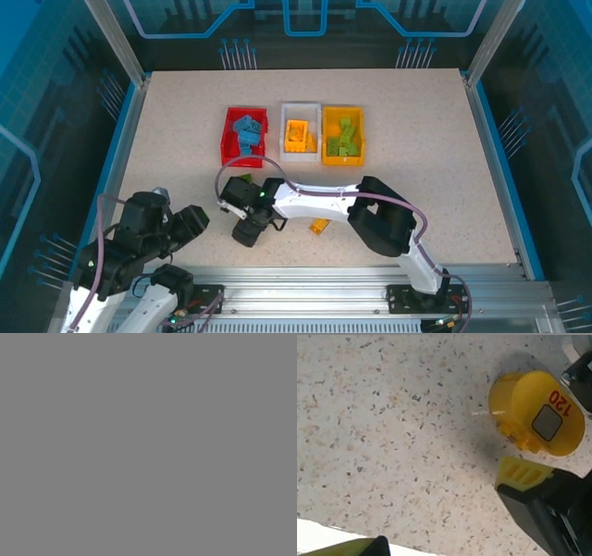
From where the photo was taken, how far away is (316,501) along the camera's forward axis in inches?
10.21

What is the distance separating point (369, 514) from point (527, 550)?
0.117 metres

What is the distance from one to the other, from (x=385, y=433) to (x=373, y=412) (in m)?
0.015

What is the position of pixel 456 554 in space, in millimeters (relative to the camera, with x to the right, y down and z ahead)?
(9, 70, 294)

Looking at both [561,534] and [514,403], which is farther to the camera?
[514,403]

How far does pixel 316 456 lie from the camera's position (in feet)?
0.840

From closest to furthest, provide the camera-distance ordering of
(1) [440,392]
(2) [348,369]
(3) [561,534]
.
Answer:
(3) [561,534]
(2) [348,369]
(1) [440,392]

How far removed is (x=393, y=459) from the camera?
0.272m

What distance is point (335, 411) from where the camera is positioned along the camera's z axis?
256 millimetres

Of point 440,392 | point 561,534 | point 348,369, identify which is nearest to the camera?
point 561,534

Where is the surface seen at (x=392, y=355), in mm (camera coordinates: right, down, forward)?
(-31, -54, 264)

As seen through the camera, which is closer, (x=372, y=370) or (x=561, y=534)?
(x=561, y=534)

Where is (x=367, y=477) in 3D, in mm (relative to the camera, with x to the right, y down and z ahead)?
(-44, 18, 267)

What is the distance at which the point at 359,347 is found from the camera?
257 mm

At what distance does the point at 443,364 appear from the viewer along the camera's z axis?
0.276 meters

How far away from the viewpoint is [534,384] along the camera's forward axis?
0.265 meters

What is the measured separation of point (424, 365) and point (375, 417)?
43 millimetres

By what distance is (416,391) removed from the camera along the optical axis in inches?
10.68

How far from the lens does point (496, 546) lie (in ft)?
0.998

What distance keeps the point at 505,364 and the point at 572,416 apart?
5.8 centimetres

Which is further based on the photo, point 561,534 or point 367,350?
point 367,350

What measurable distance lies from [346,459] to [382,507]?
36mm

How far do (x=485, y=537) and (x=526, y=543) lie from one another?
0.034 m
